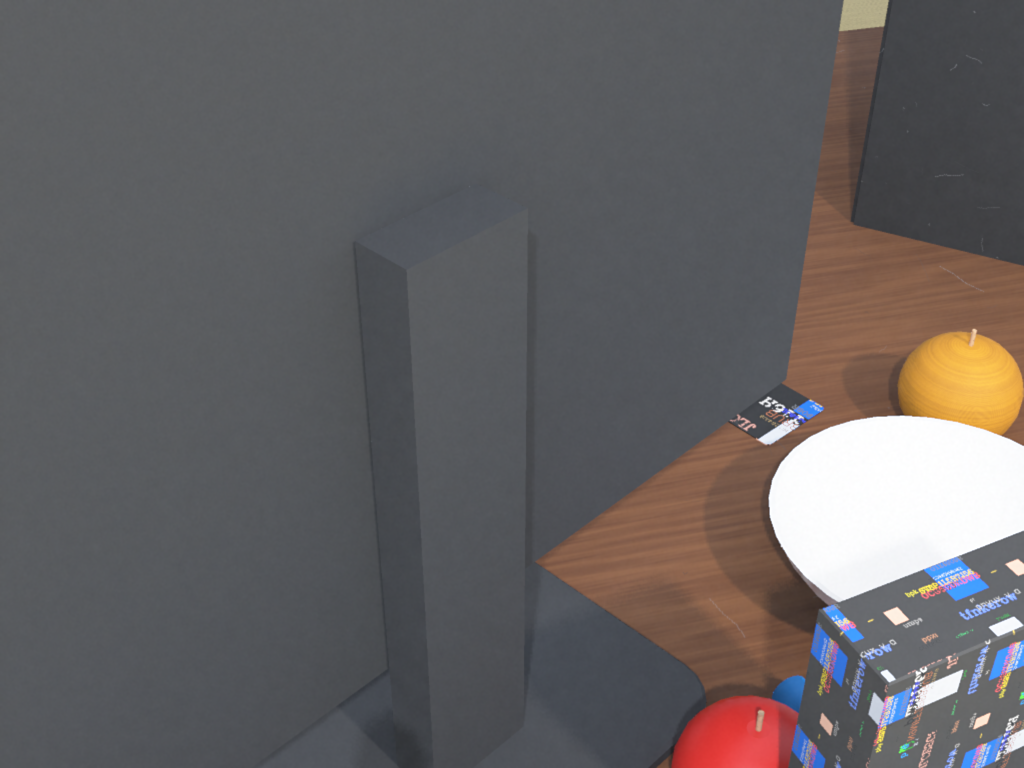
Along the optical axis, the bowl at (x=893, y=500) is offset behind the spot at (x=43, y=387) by 0.366 m.
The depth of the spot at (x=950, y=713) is 0.453 m.
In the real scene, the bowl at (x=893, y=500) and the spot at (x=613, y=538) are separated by 0.156 m, point to point.
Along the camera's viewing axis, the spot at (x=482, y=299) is 0.460 m out.
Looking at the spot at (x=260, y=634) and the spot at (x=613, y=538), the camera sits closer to the spot at (x=260, y=634).
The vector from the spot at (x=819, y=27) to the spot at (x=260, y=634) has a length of 0.353 m.
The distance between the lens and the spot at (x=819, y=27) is 0.596 m.
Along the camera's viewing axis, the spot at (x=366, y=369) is 0.469 m out.
